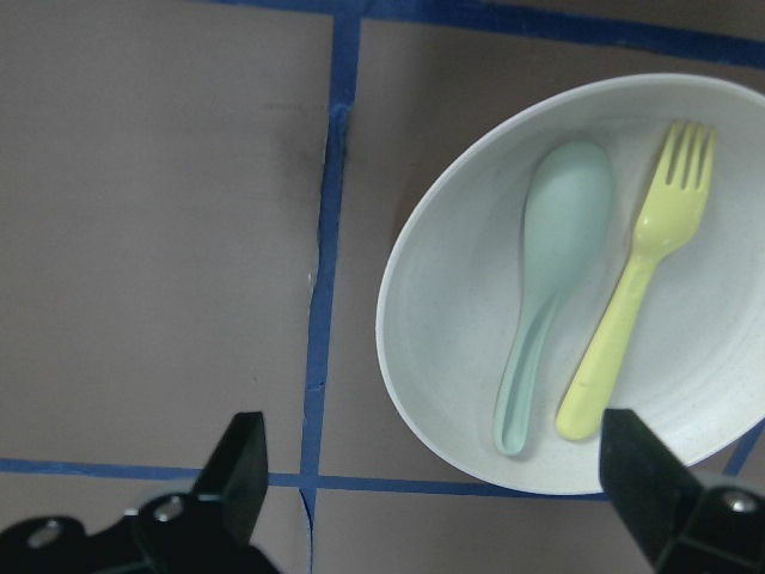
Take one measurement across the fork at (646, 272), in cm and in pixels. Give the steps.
Physical size ≈ 15.4 cm
Opposite edges: (580, 439), (704, 126)
Apparent size = √((704 - 580)² + (439 - 126)²) = 337 px
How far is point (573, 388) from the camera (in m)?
0.27
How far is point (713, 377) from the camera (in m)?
0.27
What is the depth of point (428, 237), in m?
0.23
